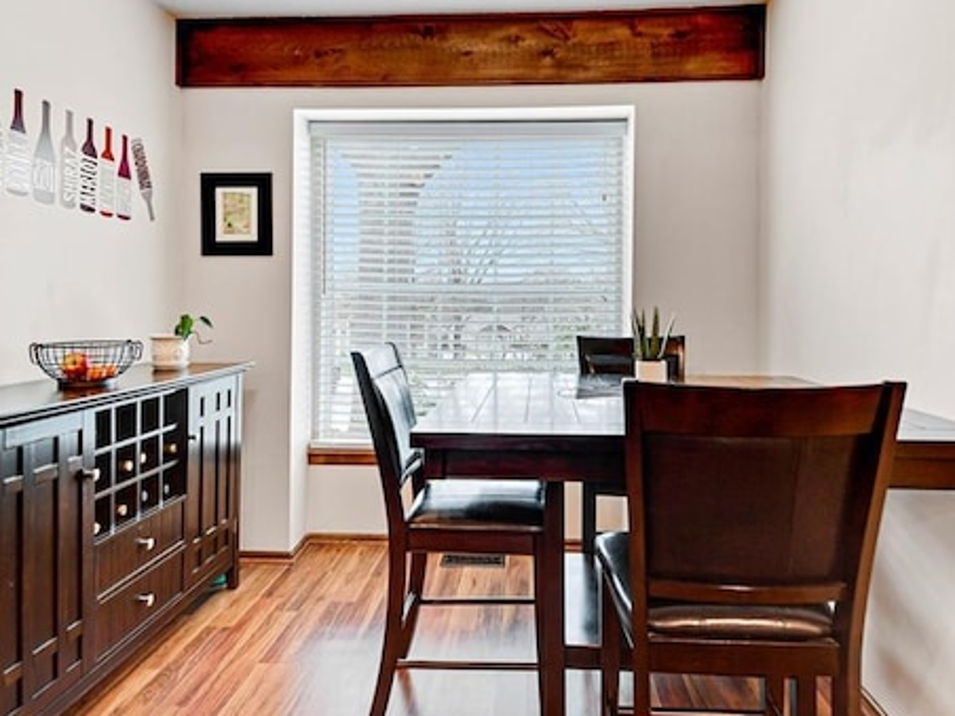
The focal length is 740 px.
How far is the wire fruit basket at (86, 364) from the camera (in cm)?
235.4
